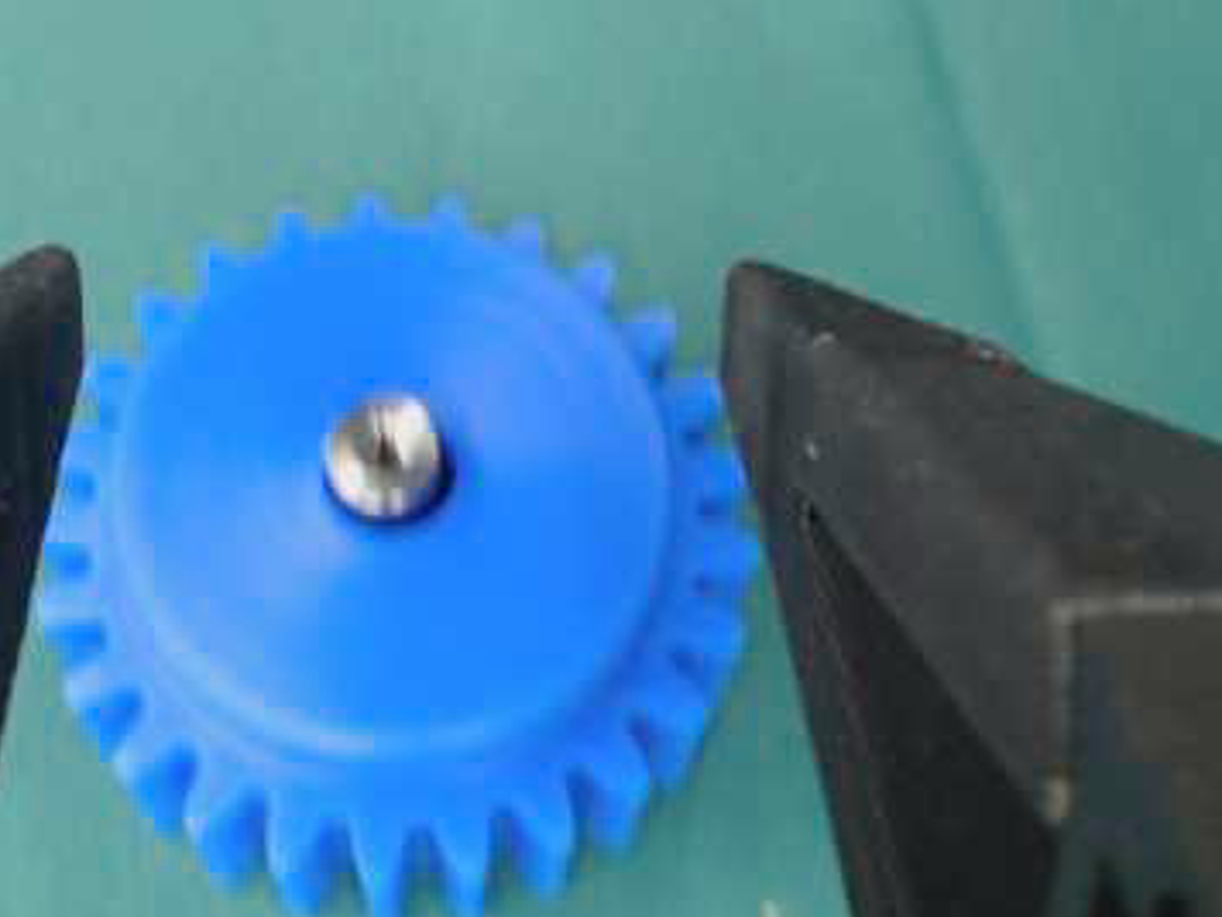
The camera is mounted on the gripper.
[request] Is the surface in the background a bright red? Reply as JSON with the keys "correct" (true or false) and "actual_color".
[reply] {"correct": false, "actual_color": "green"}
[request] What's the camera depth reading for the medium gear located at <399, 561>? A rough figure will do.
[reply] Relative to the camera, the medium gear located at <399, 561> sits at a depth of 23cm.
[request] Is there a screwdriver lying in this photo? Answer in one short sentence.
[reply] No, there is no screwdriver in view.
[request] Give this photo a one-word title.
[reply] Gear
